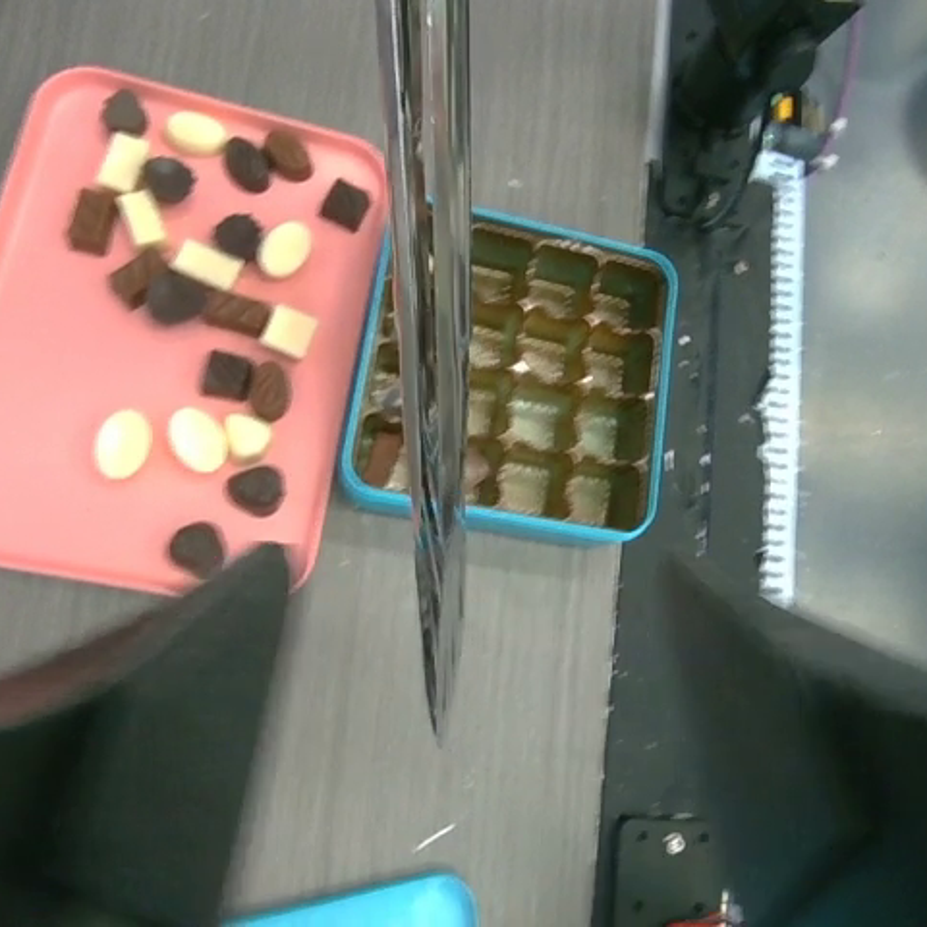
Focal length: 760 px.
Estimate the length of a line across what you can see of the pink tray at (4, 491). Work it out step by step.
Physical span ~ 30.7 cm
Edge pixels: (97, 582), (197, 96)
Span in the image = sqrt((197 - 97)**2 + (582 - 96)**2) = 496 px
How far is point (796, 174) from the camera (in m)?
0.581
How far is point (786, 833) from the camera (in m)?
0.089
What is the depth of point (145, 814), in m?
0.084
